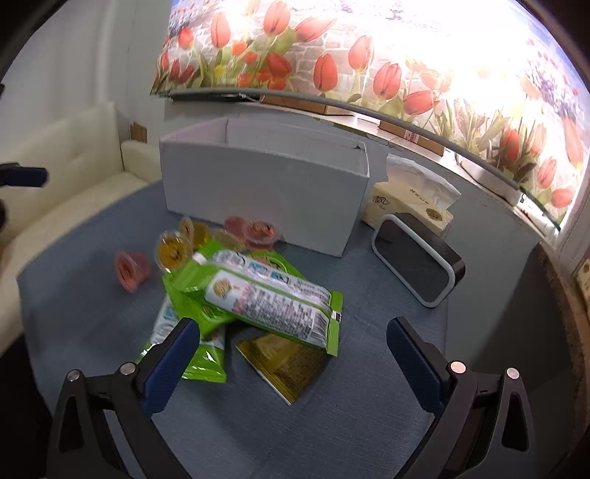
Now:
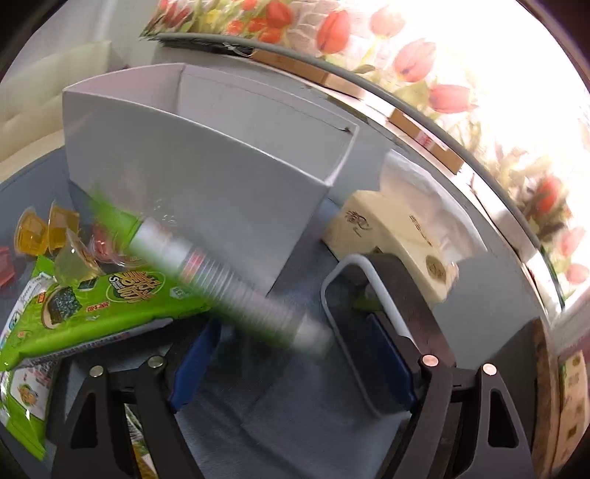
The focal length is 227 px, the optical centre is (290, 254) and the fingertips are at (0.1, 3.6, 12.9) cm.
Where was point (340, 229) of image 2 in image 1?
[371, 209]
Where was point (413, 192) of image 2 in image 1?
[408, 175]
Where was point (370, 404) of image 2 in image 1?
[422, 301]
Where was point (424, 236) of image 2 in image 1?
[422, 199]
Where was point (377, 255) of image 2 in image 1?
[398, 214]
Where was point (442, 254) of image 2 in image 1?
[436, 206]
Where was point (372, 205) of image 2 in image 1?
[387, 189]
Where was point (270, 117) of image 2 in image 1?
[306, 149]
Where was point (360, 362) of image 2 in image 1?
[407, 276]
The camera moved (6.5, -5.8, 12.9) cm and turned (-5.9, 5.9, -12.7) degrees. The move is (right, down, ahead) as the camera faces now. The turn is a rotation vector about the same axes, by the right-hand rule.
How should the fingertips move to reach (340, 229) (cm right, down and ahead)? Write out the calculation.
Same point in image 1: (371, 209)
Lens distortion: too large to triangulate
Depth ≈ 23.4 cm
Right of the camera = (x - centre x) · depth / focal length = (340 - 290) · 23.4 / 227 = 5.2 cm
Down from the camera = (y - centre y) · depth / focal length = (229 - 254) · 23.4 / 227 = -2.6 cm
From the fingertips = (right, down, depth) - fingertips = (5.2, -2.6, 23.4) - (0.1, 3.6, 12.9) = (5.1, -6.2, 10.5) cm
Between the fingers? no
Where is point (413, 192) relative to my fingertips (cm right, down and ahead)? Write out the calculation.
Same point in image 1: (408, 175)
Lens distortion: too large to triangulate
Depth ≈ 18.4 cm
Right of the camera ≈ 11.5 cm
Down from the camera ≈ -5.8 cm
From the fingertips = (right, down, depth) - fingertips = (11.5, -5.8, 18.4) - (0.1, 3.6, 12.9) = (11.4, -9.4, 5.5) cm
Between the fingers? no
